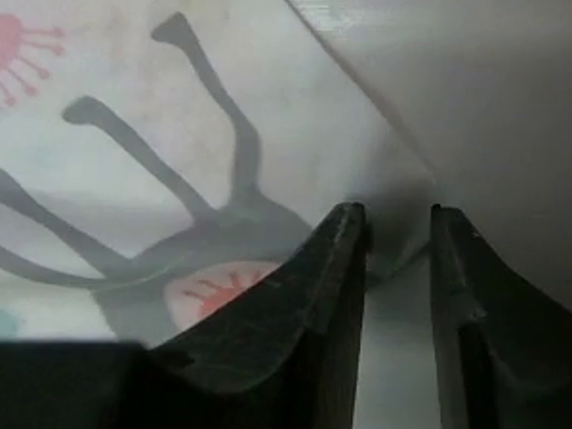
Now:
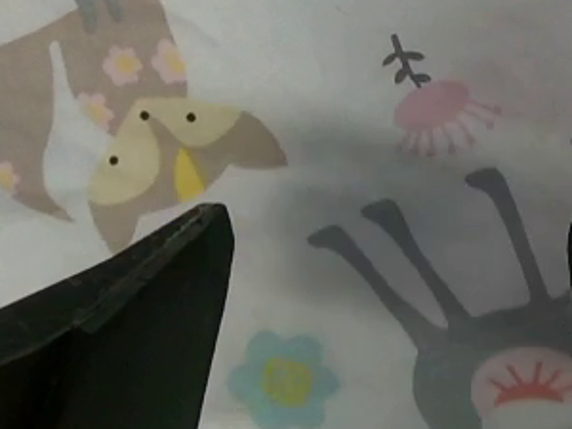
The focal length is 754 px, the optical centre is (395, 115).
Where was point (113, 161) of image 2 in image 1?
out of view
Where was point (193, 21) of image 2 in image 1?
out of view
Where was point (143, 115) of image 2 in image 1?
out of view
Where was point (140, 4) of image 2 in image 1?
out of view
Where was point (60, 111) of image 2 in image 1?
out of view
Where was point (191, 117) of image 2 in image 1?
out of view
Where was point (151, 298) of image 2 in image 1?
on the gripper
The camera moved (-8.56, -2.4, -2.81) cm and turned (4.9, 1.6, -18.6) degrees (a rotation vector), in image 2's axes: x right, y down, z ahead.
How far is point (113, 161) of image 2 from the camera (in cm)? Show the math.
Same point in image 1: out of view, so can't triangulate
Depth by eye ≈ 17.8 cm
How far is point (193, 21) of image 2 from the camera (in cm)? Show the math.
Same point in image 1: out of view, so can't triangulate
Depth by eye ≈ 17.3 cm
